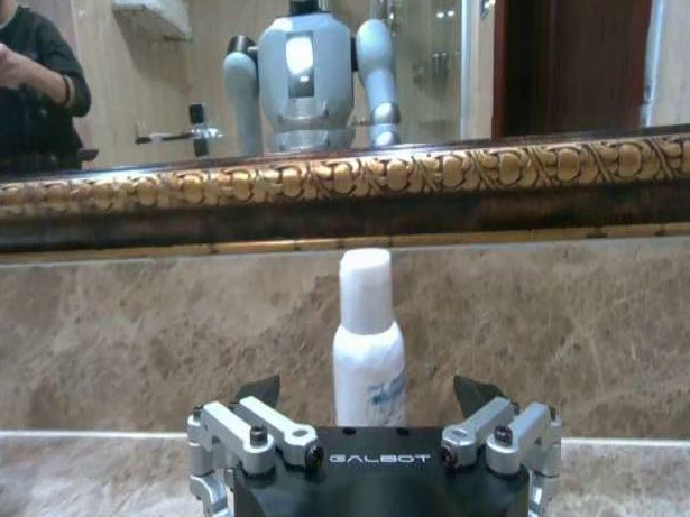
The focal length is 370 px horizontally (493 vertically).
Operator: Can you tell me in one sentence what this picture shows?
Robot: A robot gripper is positioned in front of a white bottle standing against a brown stone-tiled wall, below a mirror with an ornate gold frame.
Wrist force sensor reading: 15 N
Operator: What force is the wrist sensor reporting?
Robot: 15 N
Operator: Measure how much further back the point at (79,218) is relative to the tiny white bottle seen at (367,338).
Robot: 12.5 cm
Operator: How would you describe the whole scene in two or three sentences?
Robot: A black and silver gripper labeled GALBOT faces a white bottle with a white cap, set against brown marbled tiles. Above it is a mirror with a decorative gold and dark frame. The mirror reflects a light grey and black robot, a person in dark clothing and part of a tiled room.
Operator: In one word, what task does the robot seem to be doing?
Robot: Grasping
